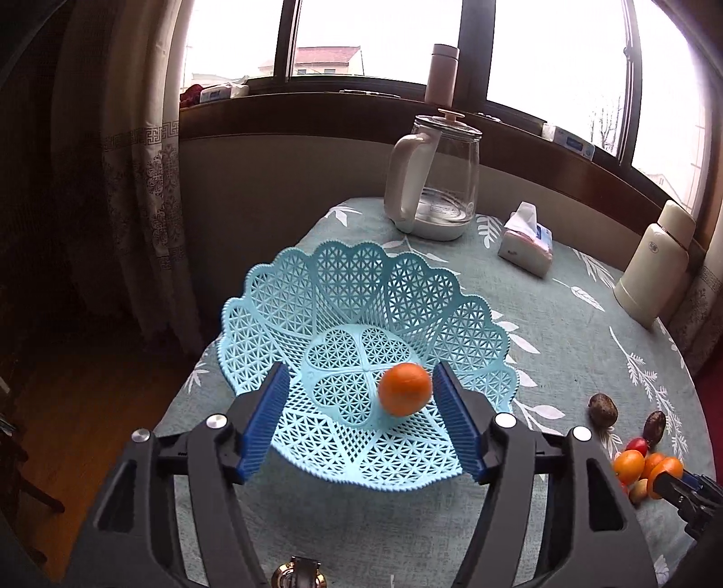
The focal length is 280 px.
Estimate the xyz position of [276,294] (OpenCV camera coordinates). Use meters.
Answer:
(-0.068, -0.001, 0.222)

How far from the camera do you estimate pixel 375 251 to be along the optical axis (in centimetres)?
26.6

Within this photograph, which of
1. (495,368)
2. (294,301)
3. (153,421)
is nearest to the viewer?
(495,368)

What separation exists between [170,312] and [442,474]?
1.037 meters

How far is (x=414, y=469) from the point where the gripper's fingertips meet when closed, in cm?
7.6

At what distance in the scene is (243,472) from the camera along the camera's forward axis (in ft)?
0.197

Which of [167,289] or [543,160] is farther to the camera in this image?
[167,289]

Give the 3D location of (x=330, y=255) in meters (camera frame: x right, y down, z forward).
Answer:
(-0.026, -0.037, 0.255)

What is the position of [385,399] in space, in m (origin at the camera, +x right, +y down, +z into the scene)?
(0.019, 0.071, 0.182)

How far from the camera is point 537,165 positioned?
1.660ft

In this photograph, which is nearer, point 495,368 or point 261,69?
point 495,368

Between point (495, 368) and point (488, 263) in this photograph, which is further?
point (488, 263)

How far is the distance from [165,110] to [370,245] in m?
0.769

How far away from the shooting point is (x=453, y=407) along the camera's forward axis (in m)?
0.089

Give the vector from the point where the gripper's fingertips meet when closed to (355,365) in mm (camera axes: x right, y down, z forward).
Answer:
(-2, 22, 93)

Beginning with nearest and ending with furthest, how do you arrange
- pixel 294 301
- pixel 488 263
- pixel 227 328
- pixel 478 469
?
pixel 478 469 → pixel 227 328 → pixel 294 301 → pixel 488 263

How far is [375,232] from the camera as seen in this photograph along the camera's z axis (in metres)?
0.414

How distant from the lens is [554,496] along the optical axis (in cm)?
5.2

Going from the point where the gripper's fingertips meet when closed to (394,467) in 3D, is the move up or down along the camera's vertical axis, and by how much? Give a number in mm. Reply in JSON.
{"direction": "down", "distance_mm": 69}

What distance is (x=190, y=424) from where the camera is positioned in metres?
0.157

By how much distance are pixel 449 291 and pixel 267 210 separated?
64.5 cm

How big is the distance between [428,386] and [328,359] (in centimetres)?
8.5

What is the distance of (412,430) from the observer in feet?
0.602

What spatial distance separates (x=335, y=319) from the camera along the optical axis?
0.257 meters

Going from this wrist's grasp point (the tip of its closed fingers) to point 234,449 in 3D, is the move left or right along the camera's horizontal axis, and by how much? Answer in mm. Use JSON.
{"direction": "left", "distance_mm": 36}

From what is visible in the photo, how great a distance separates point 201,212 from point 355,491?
36.30 inches

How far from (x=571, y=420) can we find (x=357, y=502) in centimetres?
21.6
